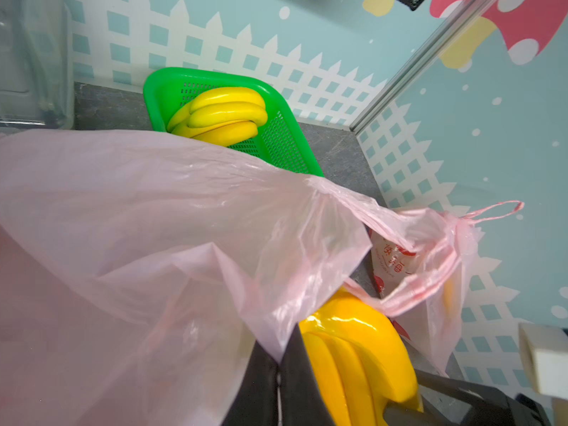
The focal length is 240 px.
camera depth of the point at 485,87: 0.538 m
depth difference (the point at 478,55 farther than the point at 471,256): 0.087 m
d(the point at 485,87, the point at 277,356): 0.715 m
camera-to-point at 277,356 distance: 0.075 m
the point at 405,394 camera distance: 0.200 m
camera-to-point at 373,14 distance: 0.503 m
the point at 249,27 distance from viewpoint: 0.451 m
point-to-point distance the point at 249,27–the point at 373,14: 0.270 m
